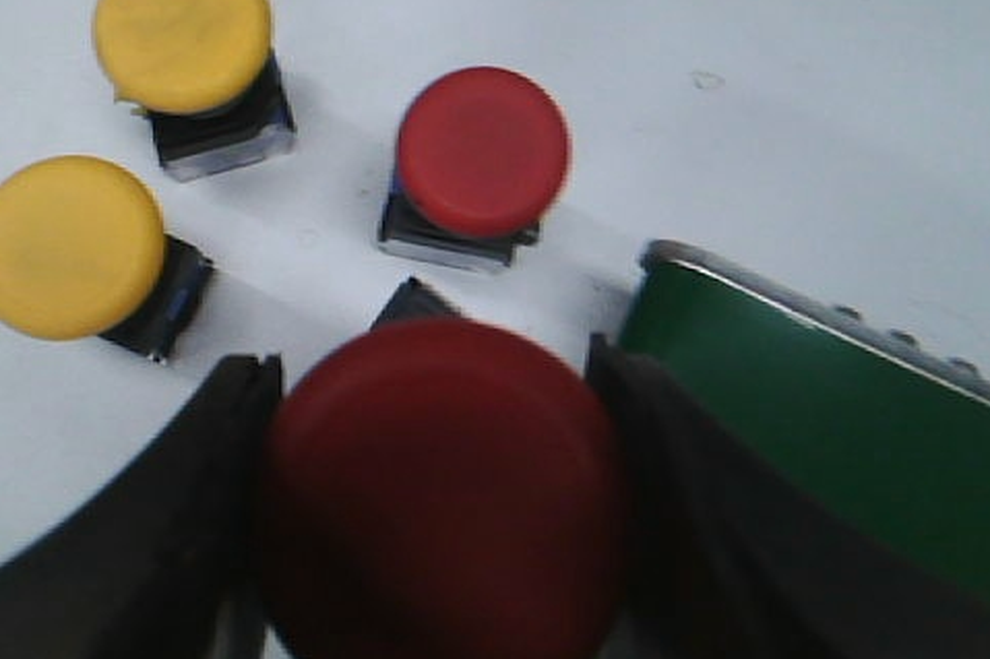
Q: Which should a helper touch first if told to work through the objects from left to right in this photo, the red button @ (484, 143) or the yellow button @ (67, 257)?
A: the yellow button
Q: Would the yellow button @ (67, 257) be left of centre in a horizontally flipped copy of this image?
A: no
